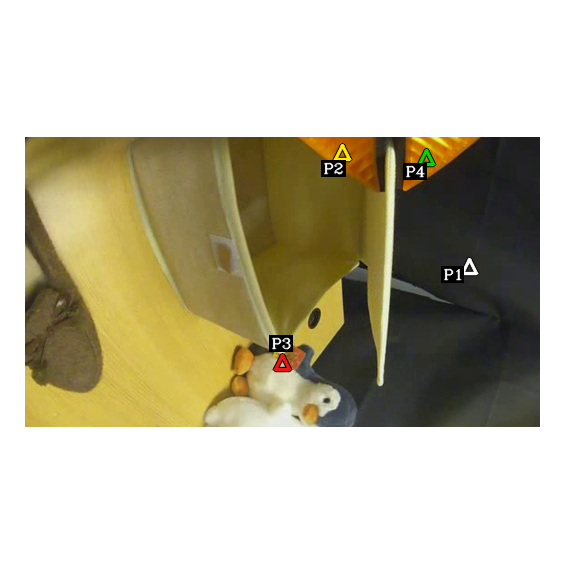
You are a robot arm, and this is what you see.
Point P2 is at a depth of 10.9 cm.
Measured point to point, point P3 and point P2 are 43.4 cm apart.
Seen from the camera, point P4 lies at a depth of 10.0 cm.
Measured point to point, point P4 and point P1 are 84.9 cm apart.
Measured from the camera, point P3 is 48.6 cm away.
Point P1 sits 77.9 cm from the camera.
